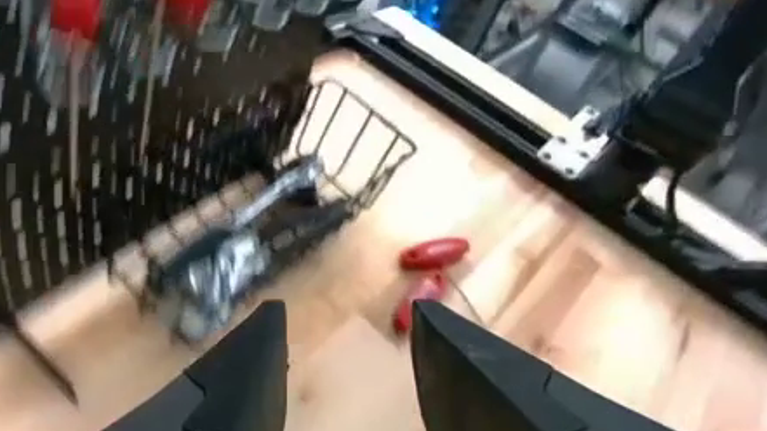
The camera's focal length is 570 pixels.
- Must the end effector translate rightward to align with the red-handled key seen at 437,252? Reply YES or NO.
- YES
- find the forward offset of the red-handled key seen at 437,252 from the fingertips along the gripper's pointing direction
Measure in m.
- 0.372 m
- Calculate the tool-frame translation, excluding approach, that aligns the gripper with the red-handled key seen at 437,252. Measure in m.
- right: 0.107 m; down: 0.136 m
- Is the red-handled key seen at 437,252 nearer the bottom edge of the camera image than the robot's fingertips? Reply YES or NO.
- NO
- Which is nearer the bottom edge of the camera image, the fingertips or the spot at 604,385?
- the spot at 604,385
